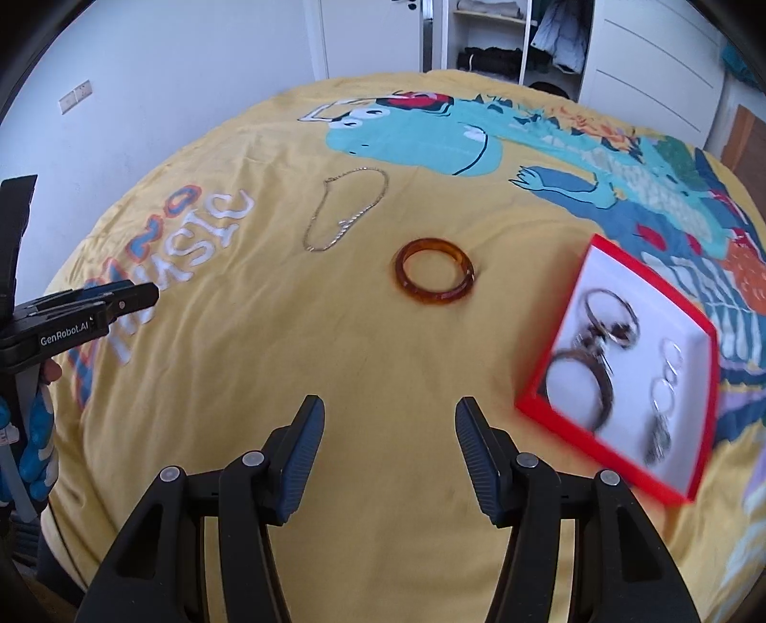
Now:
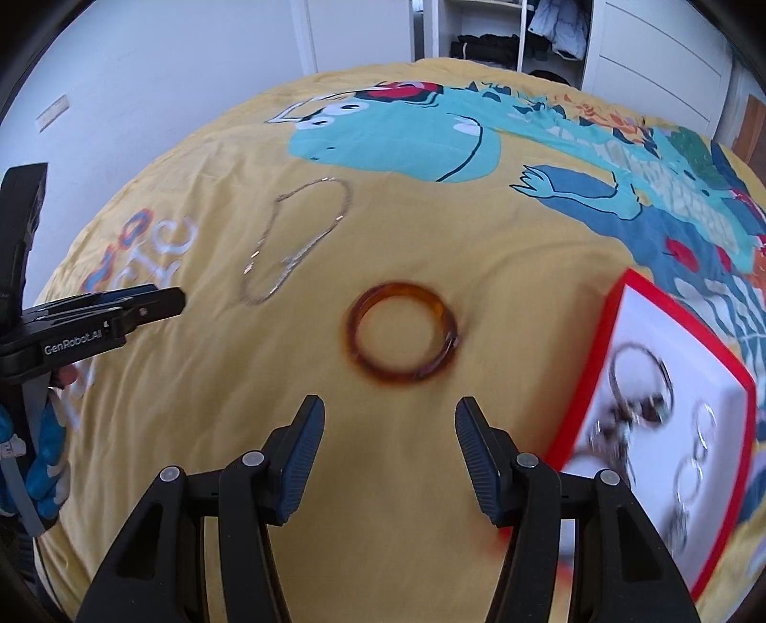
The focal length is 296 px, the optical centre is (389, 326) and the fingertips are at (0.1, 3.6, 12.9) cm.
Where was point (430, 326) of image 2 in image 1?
[453, 268]
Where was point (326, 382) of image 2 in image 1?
[381, 301]
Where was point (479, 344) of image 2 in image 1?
[488, 280]
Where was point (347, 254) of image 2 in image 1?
[391, 220]
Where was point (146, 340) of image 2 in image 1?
[211, 281]
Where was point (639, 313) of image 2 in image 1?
[606, 268]
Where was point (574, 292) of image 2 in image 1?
[556, 252]
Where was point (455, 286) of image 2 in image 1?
[471, 243]
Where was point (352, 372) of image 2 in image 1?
[400, 292]
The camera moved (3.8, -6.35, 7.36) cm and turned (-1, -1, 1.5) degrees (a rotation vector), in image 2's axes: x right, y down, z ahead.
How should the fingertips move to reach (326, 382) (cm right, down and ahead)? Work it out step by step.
Same point in image 1: (381, 301)
Lens distortion: small
Without the rotation = (381, 301) rotated by (1, 1, -1.5) degrees = (385, 296)
Shift in y = 296 - 382 = -86 px
Pixels from centre = 296 - 326 = -30 px
Depth = (focal length * move down - pixels from centre * move ahead) / shift = (296 * (-6.35) - (-30) * 7.36) / (-86) = (-1879.6 - (-220.8)) / (-86) = -1658.8 / (-86) = 19.3 cm
Right of the camera = (x - centre x) * depth / focal length = (326 - 389) * 19.3 / 296 = -4.1 cm
Down from the camera = (y - centre y) * depth / focal length = (382 - 326) * 19.3 / 296 = 3.7 cm
From the fingertips = (right, down, depth) - fingertips = (-4.1, 3.7, 19.3) - (0.1, 3.6, 12.9) = (-4.2, 0.1, 6.4) cm
Is that point where the fingertips would close? no
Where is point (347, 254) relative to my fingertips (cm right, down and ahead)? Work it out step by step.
Same point in image 1: (391, 220)
Lens distortion: small
Without the rotation = (391, 220) rotated by (1, 1, -1.5) degrees = (393, 214)
Shift in x = 393 - 347 = 46 px
Pixels from centre = 393 - 389 = 4 px
Depth = (focal length * move right - pixels from centre * move ahead) / shift = (296 * 3.8 - 4 * 7.36) / 46 = (1124.8 - 29.44) / 46 = 1095.36 / 46 = 23.8 cm
Right of the camera ~ -3.5 cm
Down from the camera ~ -5.9 cm
From the fingertips = (right, down, depth) - fingertips = (-3.5, -5.9, 23.8) - (0.1, 3.6, 12.9) = (-3.6, -9.5, 10.9) cm
Is that point where the fingertips would close? no
